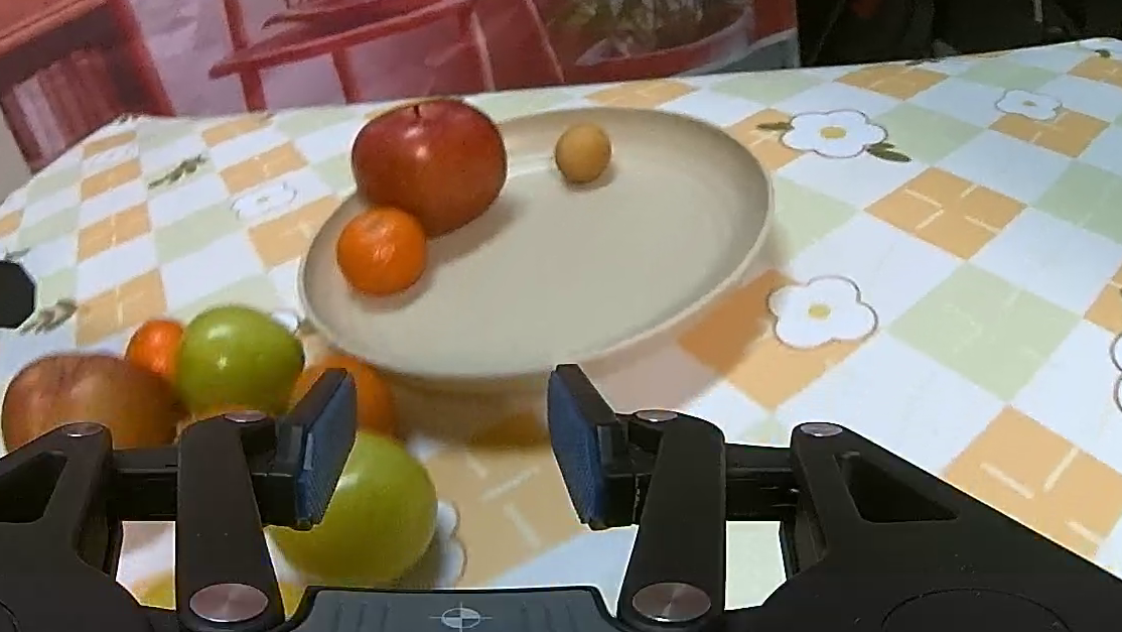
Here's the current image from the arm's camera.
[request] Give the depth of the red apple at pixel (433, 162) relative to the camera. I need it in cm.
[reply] 32.3 centimetres.
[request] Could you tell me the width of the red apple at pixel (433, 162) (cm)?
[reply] 6.7 centimetres.
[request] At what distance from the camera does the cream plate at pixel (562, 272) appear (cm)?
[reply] 30.6 centimetres.
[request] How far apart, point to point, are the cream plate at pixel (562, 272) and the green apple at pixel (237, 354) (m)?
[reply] 0.134 metres.
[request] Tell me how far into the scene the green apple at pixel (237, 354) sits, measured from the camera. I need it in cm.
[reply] 25.5 centimetres.
